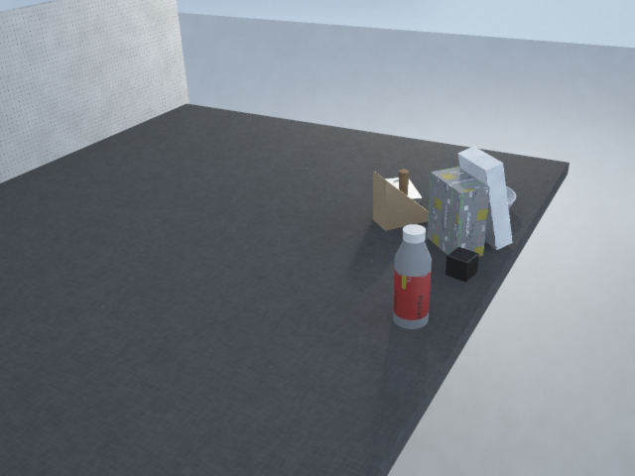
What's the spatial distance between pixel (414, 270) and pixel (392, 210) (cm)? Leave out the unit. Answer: 30.8
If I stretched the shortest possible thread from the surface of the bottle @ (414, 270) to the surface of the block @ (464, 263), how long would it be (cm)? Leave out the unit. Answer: 10.8
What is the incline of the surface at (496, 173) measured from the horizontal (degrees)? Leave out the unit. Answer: 89
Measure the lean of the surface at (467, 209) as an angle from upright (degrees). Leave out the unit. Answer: 0
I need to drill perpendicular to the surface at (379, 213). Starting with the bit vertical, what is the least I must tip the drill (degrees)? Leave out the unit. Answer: 90
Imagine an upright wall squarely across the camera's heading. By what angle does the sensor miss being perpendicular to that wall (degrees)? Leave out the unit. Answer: 62
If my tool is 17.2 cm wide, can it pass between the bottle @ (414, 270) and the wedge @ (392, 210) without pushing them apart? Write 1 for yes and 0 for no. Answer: 1
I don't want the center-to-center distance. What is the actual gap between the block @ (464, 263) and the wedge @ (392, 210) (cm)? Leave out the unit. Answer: 15.9
